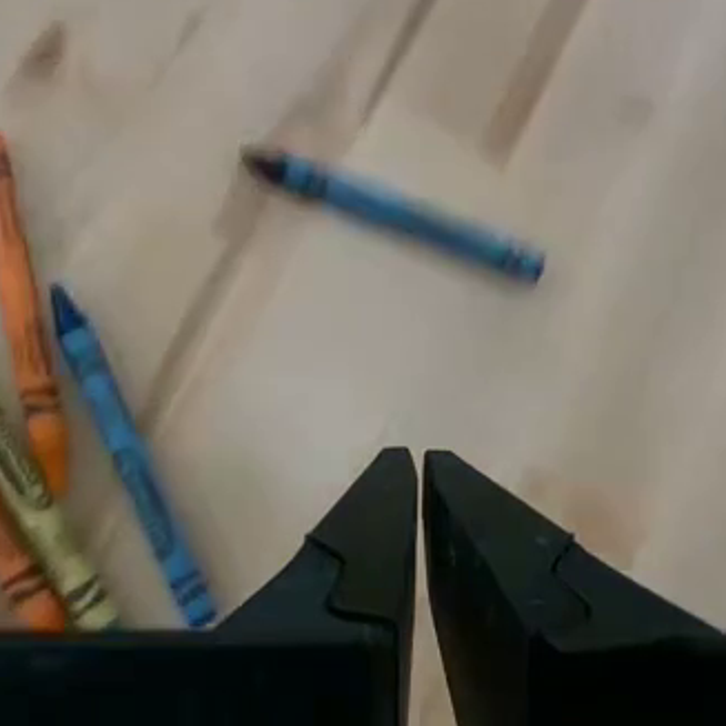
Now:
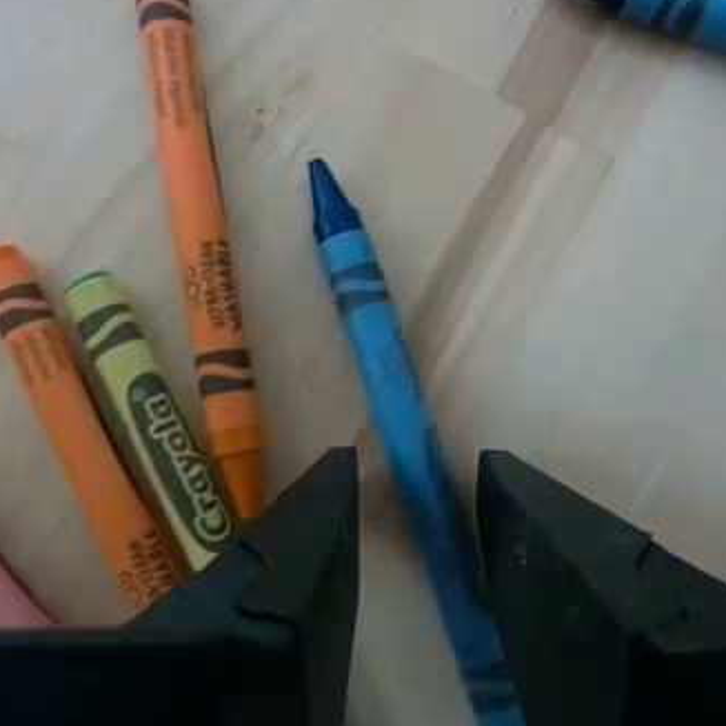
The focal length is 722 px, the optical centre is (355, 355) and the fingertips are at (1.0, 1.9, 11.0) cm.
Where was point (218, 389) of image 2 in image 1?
[37, 412]
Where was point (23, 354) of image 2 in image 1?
out of view
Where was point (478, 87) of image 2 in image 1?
[200, 223]
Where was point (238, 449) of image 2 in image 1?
[52, 449]
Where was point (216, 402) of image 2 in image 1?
[36, 420]
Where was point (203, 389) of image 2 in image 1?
[26, 412]
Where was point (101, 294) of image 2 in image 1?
out of view
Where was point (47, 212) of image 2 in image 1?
out of view
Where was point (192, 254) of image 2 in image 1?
[17, 328]
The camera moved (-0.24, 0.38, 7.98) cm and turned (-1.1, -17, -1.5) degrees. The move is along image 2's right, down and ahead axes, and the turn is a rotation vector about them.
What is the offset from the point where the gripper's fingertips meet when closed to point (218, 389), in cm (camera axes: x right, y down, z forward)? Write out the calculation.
Match in image 1: (37, 412)
Lens distortion: small
With the camera's turn undone = (37, 412) rotated by (1.1, 17, 1.5) degrees = (268, 389)
Shift in x = 268 − 218 = 50 px
Pixels from centre = 268 − 355 = -87 px
Depth = (focal length × move right − pixels from centre × move ahead) / shift = (722 × (-0.24) − (-87) × 7.98) / 50 = (-173.28 − (-694.26)) / 50 = 520.98 / 50 = 10.4 cm
Right of the camera = (x − centre x) × depth / focal length = (218 − 355) × 10.4 / 722 = -2.0 cm
Down from the camera = (y − centre y) × depth / focal length = (389 − 355) × 10.4 / 722 = 0.5 cm
Offset = (right, down, depth) − fingertips = (-2.0, 0.5, 10.4) − (1.0, 1.9, 11.0) = (-3.0, -1.4, -0.6) cm
Would closing now pinch that exact spot? maybe
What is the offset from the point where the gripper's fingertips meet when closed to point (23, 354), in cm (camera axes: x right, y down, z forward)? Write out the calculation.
Match in image 1: out of view, so can't triangulate
Depth by eye ≈ 11.0 cm
Right of the camera = (x − centre x) × depth / focal length = (23 − 355) × 11.0 / 722 = -5.1 cm
Down from the camera = (y − centre y) × depth / focal length = (354 − 355) × 11.0 / 722 = 0.0 cm
Offset = (right, down, depth) − fingertips = (-5.1, 0.0, 11.0) − (1.0, 1.9, 11.0) = (-6.1, -1.9, 0.0) cm
Would closing now pinch that exact spot? no
